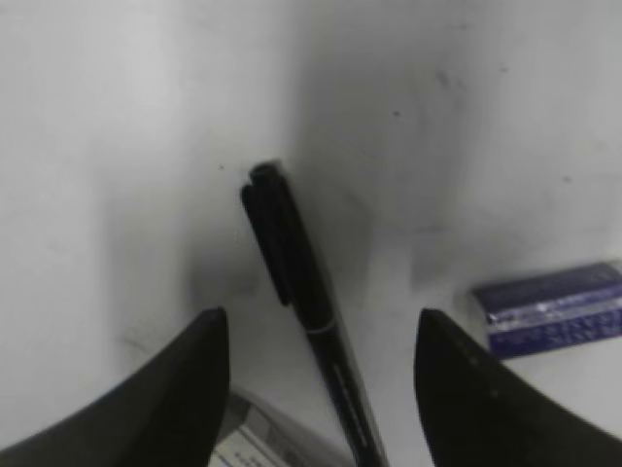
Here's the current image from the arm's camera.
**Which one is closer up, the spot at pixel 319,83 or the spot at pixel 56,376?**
the spot at pixel 319,83

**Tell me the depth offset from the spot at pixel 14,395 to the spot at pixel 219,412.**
-4.8 centimetres

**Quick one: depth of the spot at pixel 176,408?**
8.2 centimetres

